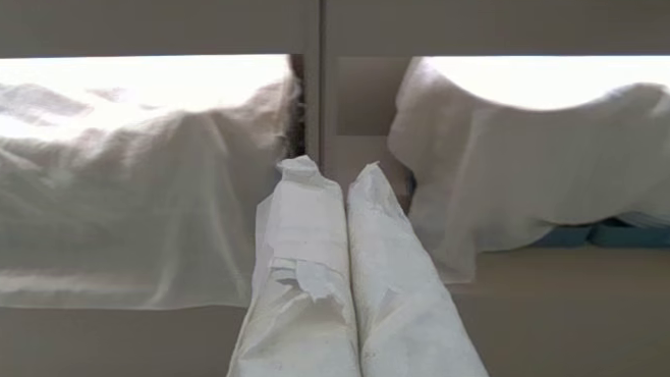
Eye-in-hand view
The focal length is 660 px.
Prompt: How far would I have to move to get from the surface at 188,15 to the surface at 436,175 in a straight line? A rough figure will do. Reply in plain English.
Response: My estimate is 46 cm.

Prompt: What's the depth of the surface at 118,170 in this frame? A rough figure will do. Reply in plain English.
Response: Looks like 89 cm.

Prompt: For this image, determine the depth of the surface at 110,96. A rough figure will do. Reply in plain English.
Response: 92 cm.

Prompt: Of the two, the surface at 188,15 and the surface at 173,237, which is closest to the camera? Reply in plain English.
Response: Closer: the surface at 188,15

